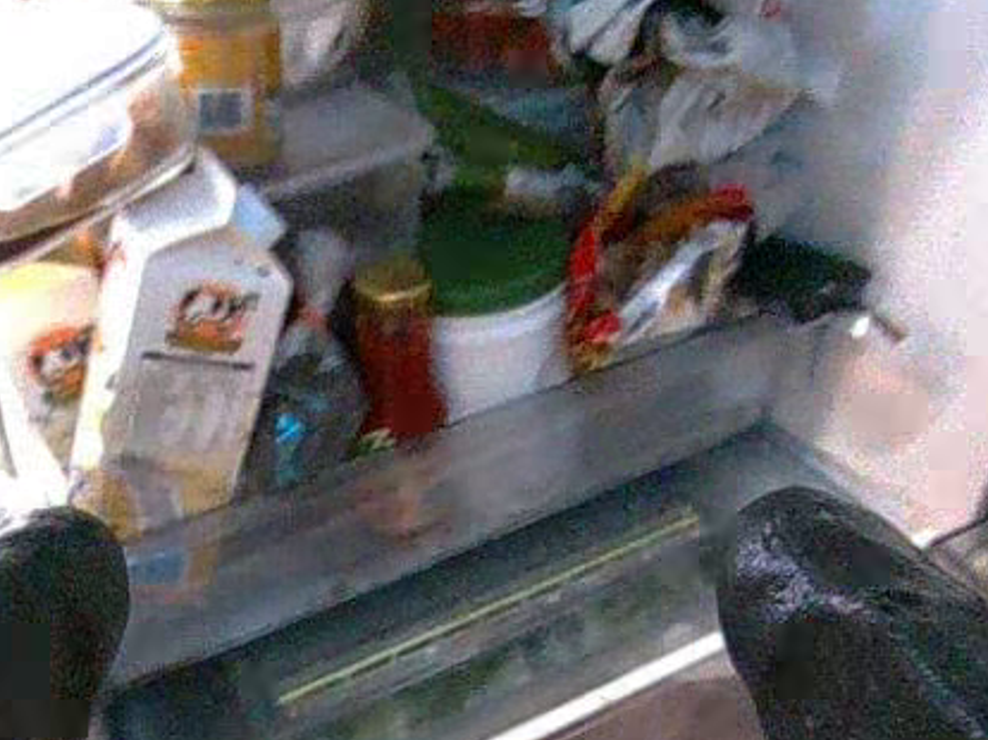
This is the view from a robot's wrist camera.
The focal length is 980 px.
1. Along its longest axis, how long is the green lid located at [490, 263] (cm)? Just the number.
7.9
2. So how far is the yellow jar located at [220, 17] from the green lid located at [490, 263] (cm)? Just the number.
17.4
